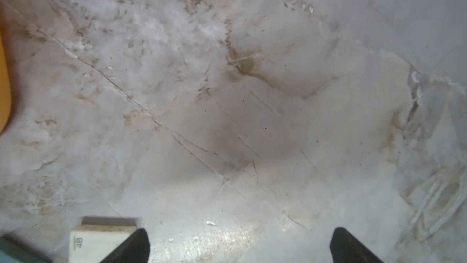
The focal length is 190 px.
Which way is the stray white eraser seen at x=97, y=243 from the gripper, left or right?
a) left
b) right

a

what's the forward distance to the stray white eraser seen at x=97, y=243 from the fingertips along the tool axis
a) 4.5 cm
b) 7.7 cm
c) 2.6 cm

c

